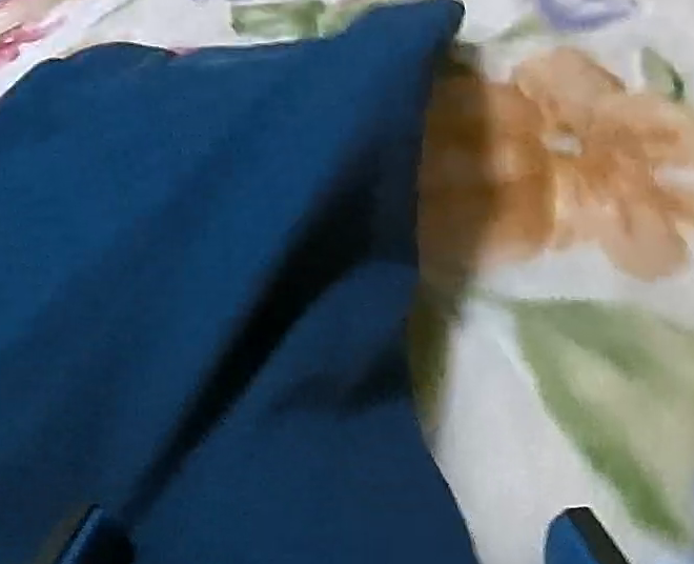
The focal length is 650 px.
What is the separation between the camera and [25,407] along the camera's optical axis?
0.128m

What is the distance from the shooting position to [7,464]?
0.118 m

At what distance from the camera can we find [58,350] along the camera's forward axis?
0.139 m

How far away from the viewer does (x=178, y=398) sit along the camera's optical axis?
0.125 m

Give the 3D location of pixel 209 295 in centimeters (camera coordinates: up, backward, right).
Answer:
(-0.3, -14.3, -3.0)

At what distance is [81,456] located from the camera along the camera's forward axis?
11.9 cm

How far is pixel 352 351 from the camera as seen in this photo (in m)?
0.134

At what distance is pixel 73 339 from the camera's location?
0.141 meters

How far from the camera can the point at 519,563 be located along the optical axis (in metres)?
0.107

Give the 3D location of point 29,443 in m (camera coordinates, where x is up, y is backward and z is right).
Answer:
(-0.032, -0.121, -0.065)

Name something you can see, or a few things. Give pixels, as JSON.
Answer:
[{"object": "garment", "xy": [42, 301]}]
